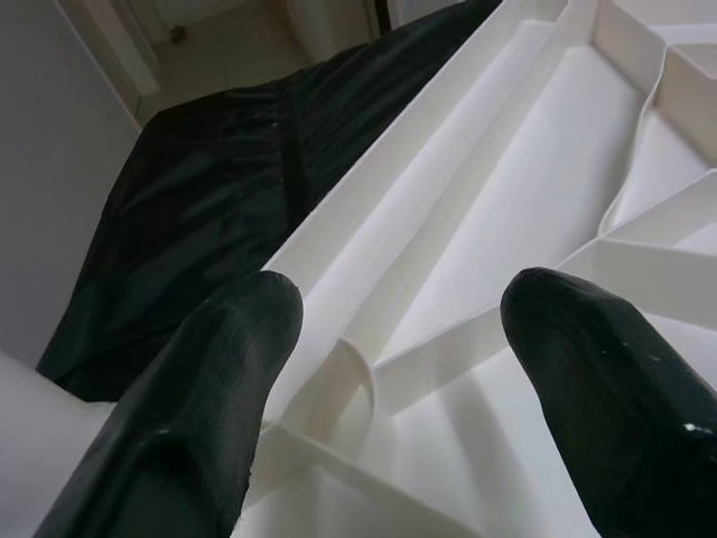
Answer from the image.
(1) Distance from camera to the surface at column 188, row 223 minus distance to the surface at column 277, row 356: what is it in mm? Reply in plain English.
Solution: Just about 193 millimeters.
(2) What distance is the surface at column 443, row 348 from the camera at in mm? Reply in plain English.
Solution: About 144 millimeters from the camera.
(3) In this picture, how far from the camera is the surface at column 120, row 359 in mm? Reply in plain English.
Solution: Its depth is about 215 millimeters.
(4) Compare the depth of the surface at column 239, row 233 and the surface at column 680, row 89. Which is farther? Reply in plain English.
Solution: That's the surface at column 239, row 233.
(5) Depth of the surface at column 354, row 58 from the viewer in mm? Reply in plain English.
Solution: Somewhere near 370 millimeters.
(6) Say how far the surface at column 120, row 359 is from the surface at column 239, row 233. I need it in mm. Reply in plain English.
Solution: Close to 87 millimeters.
